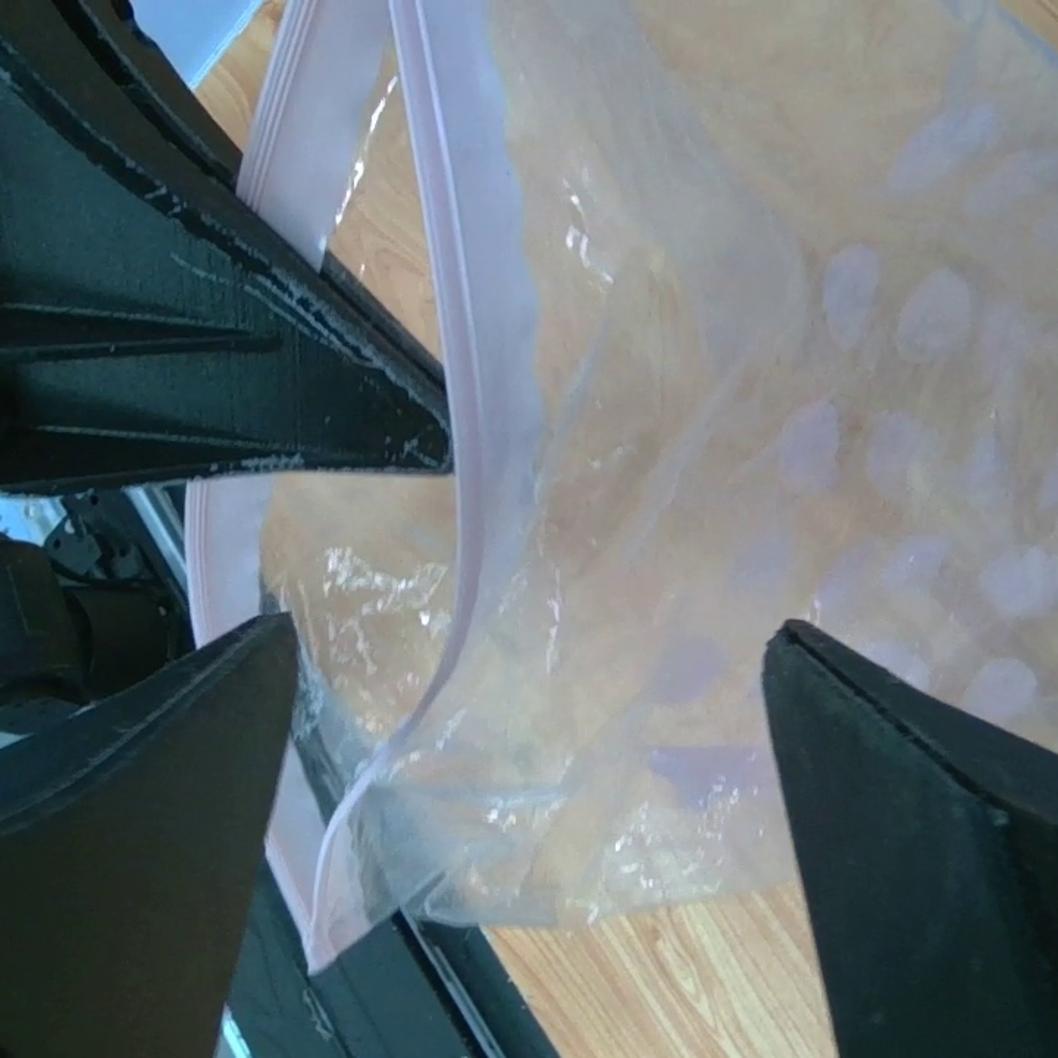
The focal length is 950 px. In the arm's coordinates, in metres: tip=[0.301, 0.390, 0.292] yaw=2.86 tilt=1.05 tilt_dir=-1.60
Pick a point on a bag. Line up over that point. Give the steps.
Bag: at (895, 340)
Spot straight below the gripper: (796, 634)
Gap right in the picture ≈ 0.045 m
Gap up in the picture ≈ 0.119 m
Picture right, in the arm's axes = (cos(yaw), sin(yaw)) = (cos(2.86), sin(2.86)) = (-0.961, 0.278)
Picture up, in the arm's axes = (-sin(yaw), cos(yaw)) = (-0.278, -0.961)
Move = gap right * picture right + gap up * picture up = 0.045 * (-0.961, 0.278) + 0.119 * (-0.278, -0.961) = (-0.076, -0.102) m
Goal = tip + move = (0.301, 0.390) + (-0.076, -0.102) = (0.225, 0.288) m
Distance to move = sqrt((-0.076)^2 + (-0.102)^2) = 0.127 m
Lined up before the move (within 0.02 m)? 0.127 >= 0.02, so no
